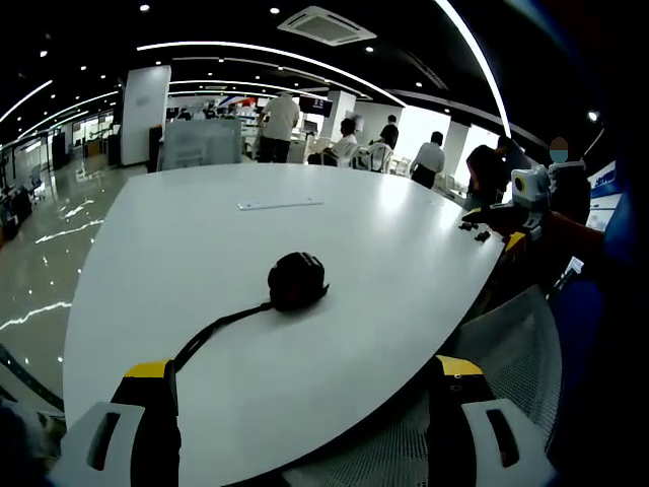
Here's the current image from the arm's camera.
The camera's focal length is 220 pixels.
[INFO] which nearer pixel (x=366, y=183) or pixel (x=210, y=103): pixel (x=366, y=183)
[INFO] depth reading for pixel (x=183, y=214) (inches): 20
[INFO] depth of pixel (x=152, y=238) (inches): 16
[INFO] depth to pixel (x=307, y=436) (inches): 7
